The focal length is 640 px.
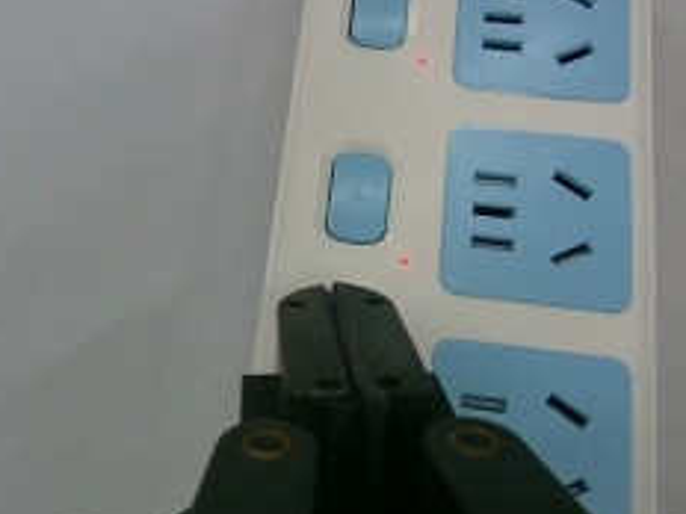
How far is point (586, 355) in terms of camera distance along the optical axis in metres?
0.117

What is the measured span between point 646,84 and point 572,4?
2.2 centimetres

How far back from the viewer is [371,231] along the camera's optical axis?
0.399ft

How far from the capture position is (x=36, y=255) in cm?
14.6

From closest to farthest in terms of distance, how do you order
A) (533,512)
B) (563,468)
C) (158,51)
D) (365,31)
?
(533,512) < (563,468) < (365,31) < (158,51)

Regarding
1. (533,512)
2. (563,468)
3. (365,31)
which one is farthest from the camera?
(365,31)

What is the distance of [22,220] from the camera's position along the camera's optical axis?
0.149 metres

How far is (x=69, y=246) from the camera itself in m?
0.147

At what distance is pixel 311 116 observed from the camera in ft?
0.424

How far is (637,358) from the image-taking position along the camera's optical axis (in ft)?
0.384

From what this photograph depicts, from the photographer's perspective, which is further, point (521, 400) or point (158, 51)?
point (158, 51)

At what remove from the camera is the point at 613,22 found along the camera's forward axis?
13.9 cm

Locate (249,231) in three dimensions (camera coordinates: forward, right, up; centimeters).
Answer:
(15.2, -2.2, 0.6)

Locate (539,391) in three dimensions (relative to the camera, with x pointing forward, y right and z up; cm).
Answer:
(11.4, 3.4, -2.4)

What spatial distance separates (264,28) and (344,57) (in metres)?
0.046

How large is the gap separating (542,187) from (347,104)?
41 mm

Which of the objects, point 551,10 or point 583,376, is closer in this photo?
point 583,376

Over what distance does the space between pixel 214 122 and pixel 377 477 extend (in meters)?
0.109

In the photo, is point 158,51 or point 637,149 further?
point 158,51

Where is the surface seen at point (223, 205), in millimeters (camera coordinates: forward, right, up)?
(153, -29, 12)

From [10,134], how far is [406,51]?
99 mm

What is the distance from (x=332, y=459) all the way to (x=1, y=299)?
10.3 centimetres

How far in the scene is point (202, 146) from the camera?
0.158 m
